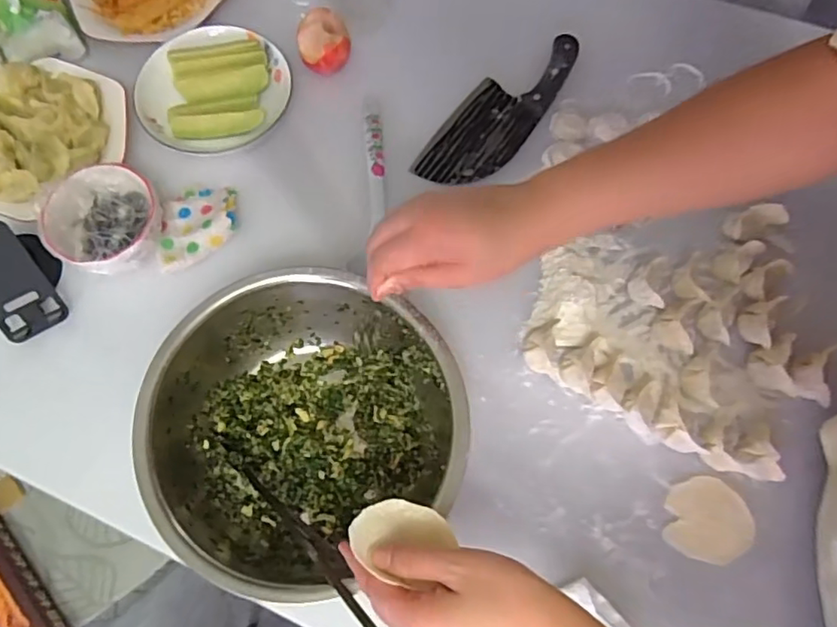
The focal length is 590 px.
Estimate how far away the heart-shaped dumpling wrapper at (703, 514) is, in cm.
52.8
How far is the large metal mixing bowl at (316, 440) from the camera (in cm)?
51.7
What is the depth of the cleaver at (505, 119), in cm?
67.6
